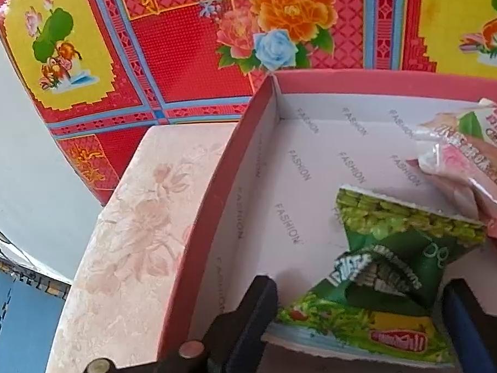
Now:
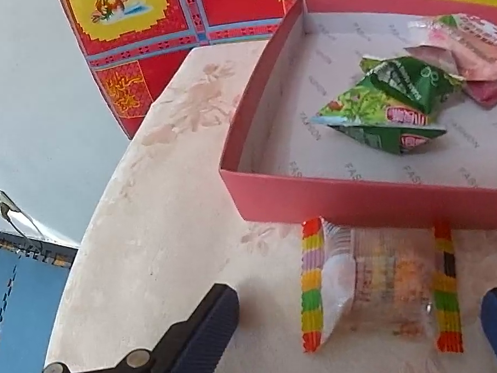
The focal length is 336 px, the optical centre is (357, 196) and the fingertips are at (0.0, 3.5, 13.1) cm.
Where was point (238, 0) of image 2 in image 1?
[193, 73]
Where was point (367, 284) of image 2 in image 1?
out of view
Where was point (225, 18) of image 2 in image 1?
[181, 95]
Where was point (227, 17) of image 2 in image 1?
[183, 94]
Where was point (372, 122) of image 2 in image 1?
[351, 340]
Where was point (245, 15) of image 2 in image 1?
[205, 91]
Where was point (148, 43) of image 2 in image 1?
[102, 117]
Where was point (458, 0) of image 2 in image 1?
[484, 77]
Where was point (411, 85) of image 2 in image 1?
[408, 270]
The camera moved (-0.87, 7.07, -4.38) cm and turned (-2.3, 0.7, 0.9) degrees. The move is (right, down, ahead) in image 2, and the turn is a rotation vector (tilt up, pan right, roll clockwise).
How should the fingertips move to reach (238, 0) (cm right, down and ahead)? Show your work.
Match in image 1: (193, 73)
Lens distortion: too large to triangulate
Depth by eye ≈ 20.7 cm
Right of the camera ≈ -8.9 cm
Down from the camera ≈ -14.5 cm
Offset = (right, down, depth) − fingertips = (-8.9, -14.5, 20.7) − (0.0, 3.5, 13.1) = (-8.9, -18.0, 7.6) cm
Between the fingers? no
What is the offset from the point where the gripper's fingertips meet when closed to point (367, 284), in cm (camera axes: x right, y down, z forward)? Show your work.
Match in image 1: out of view, so can't triangulate
Depth by eye ≈ 10.1 cm
Right of the camera = (x − centre x) × depth ÷ focal length = (367 − 357) × 10.1 ÷ 336 = 0.3 cm
Down from the camera = (y − centre y) × depth ÷ focal length = (284 − 196) × 10.1 ÷ 336 = 2.6 cm
Offset = (right, down, depth) − fingertips = (0.3, 2.6, 10.1) − (0.0, 3.5, 13.1) = (0.3, -0.9, -3.0) cm
Between the fingers? maybe
